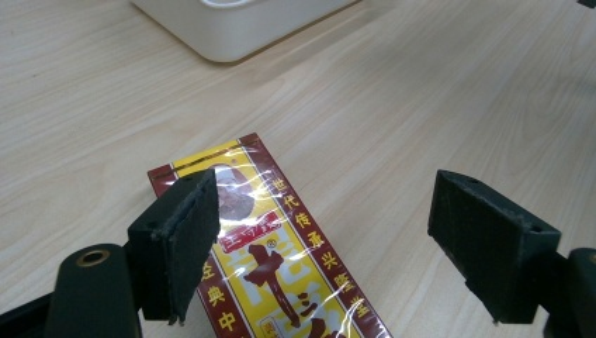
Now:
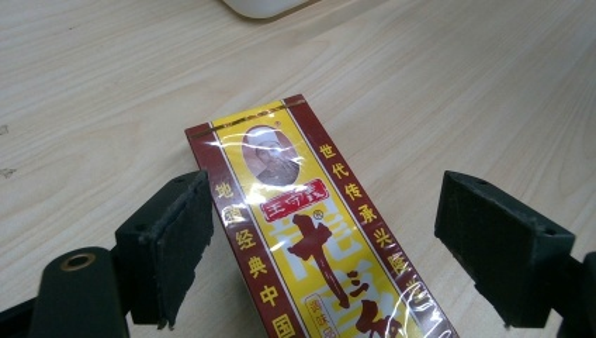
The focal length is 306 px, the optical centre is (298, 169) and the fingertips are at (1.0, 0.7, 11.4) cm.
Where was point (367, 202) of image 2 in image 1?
[316, 228]
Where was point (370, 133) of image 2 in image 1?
[322, 163]
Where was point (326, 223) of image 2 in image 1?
[279, 250]
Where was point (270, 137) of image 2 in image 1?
[227, 174]
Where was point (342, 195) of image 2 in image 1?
[293, 224]
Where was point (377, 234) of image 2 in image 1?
[324, 257]
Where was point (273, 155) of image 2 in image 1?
[230, 191]
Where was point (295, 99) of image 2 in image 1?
[250, 137]
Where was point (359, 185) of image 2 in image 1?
[308, 214]
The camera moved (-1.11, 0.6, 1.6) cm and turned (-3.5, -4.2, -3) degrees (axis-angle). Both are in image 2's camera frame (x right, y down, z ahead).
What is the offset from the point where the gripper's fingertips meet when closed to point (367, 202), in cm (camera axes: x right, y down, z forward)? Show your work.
Same point in image 1: (316, 228)
Lens distortion: small
Without the rotation = (316, 228) rotated by (3.5, 4.2, 3) degrees = (336, 211)
Shift in x = 336 − 367 = -31 px
Pixels from centre = 336 − 298 = 38 px
Depth = (focal length × move right − pixels from centre × move ahead) ÷ shift = (306 × (-1.11) − 38 × 1.6) ÷ (-31) = (-339.66 − 60.8) ÷ (-31) = -400.46 ÷ (-31) = 12.9 cm
Right of the camera = (x − centre x) × depth ÷ focal length = (367 − 298) × 12.9 ÷ 306 = 2.9 cm
Down from the camera = (y − centre y) × depth ÷ focal length = (202 − 169) × 12.9 ÷ 306 = 1.4 cm
From the fingertips = (right, down, depth) − fingertips = (2.9, 1.4, 12.9) − (1.0, 0.7, 11.4) = (1.9, 0.7, 1.5) cm
Would closing now pinch that exact spot? maybe
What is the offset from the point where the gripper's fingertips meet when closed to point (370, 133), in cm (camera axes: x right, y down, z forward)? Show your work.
Same point in image 1: (322, 163)
Lens distortion: small
Without the rotation = (322, 163) rotated by (3.5, 4.2, 3) degrees = (346, 146)
Shift in x = 346 − 370 = -24 px
Pixels from centre = 346 − 298 = 48 px
Depth = (focal length × move right − pixels from centre × move ahead) ÷ shift = (306 × (-1.11) − 48 × 1.6) ÷ (-24) = (-339.66 − 76.8) ÷ (-24) = -416.46 ÷ (-24) = 17.4 cm
Right of the camera = (x − centre x) × depth ÷ focal length = (370 − 298) × 17.4 ÷ 306 = 4.1 cm
Down from the camera = (y − centre y) × depth ÷ focal length = (133 − 169) × 17.4 ÷ 306 = -2.0 cm
From the fingertips = (right, down, depth) − fingertips = (4.1, -2.0, 17.4) − (1.0, 0.7, 11.4) = (3.1, -2.7, 6.0) cm
Would closing now pinch that exact spot? no
